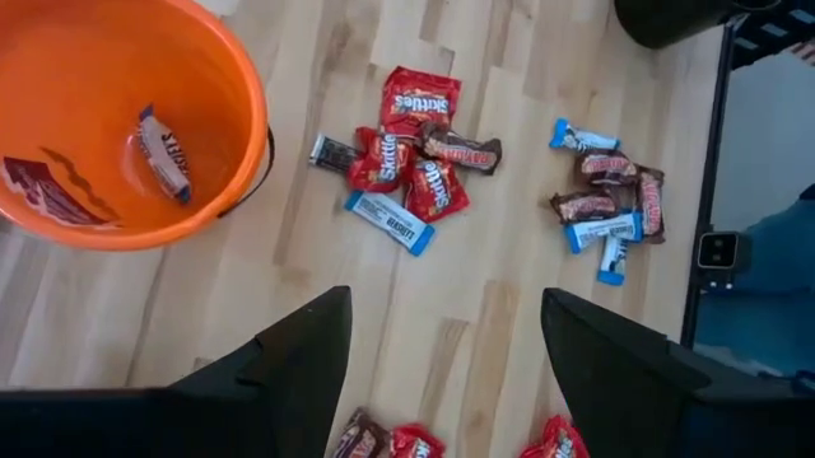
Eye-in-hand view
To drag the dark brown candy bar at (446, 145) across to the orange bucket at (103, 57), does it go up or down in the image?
Up
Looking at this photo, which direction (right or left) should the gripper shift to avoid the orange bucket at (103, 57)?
Right
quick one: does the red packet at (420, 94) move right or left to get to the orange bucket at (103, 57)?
Left
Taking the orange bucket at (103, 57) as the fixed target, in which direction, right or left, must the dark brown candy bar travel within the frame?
Left
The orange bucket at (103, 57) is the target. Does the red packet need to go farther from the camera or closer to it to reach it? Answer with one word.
Closer
